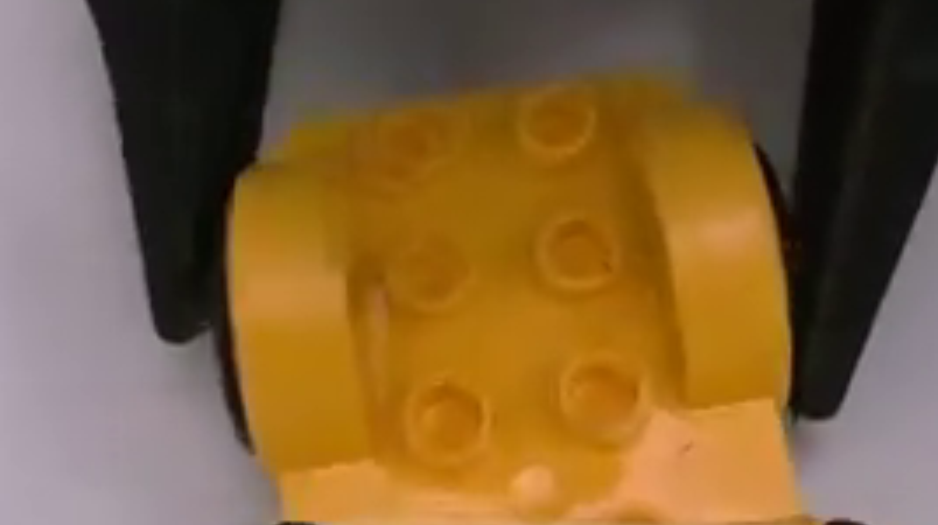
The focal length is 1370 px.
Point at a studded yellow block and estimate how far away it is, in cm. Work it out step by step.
Location: (509, 295)
Opposite edges: (236, 339), (783, 292)
Apparent span = √((783 - 236)² + (339 - 292)²) = 549 px
True span ≈ 5.4 cm
Distance = focal length × true span / apparent span = 1370 × 5.4 / 549 = 13.5 cm
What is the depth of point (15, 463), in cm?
15.9
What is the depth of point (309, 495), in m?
0.135
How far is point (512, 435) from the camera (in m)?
0.136
